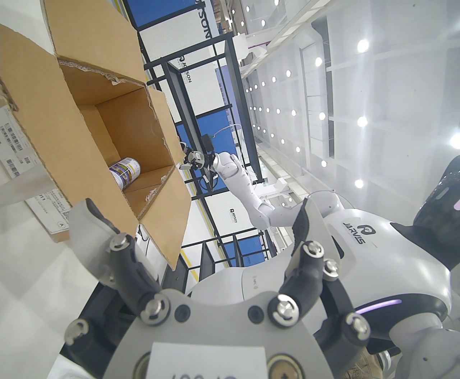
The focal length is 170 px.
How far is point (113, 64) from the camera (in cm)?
29.4
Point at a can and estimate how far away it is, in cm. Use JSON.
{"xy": [125, 173], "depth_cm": 41.5}
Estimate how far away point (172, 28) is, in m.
2.347
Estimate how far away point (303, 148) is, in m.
5.725
